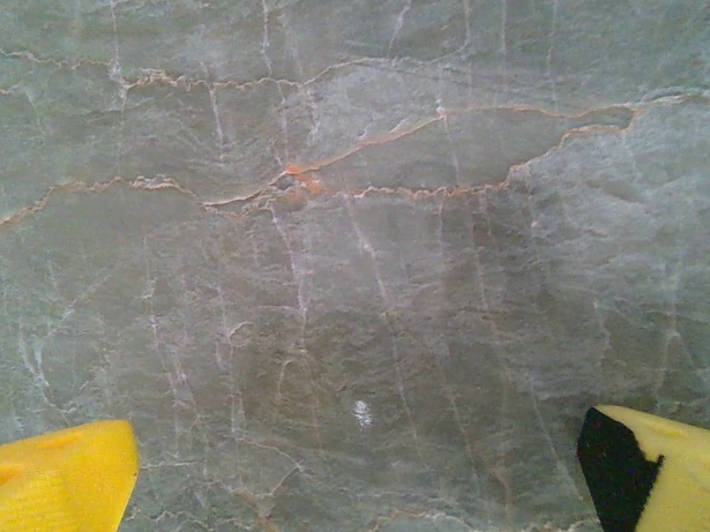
Can you tell how far the spot at (440, 31) is from the camera (centimeters)?
9.7
Measure the spot at (560, 403) to the spot at (613, 158), straight line. I need it in centimeters.
5.2
For the log: distance between the spot at (329, 170) and the spot at (481, 235) (centimeters)?
3.8
Depth to the spot at (560, 403), please. I need it in centimeters.
9.6
Less than 7 centimetres from the camera: is that where the spot at (613, 158) is?
nope
How far back from the lens is the spot at (329, 170) (centimeters)?
10.6
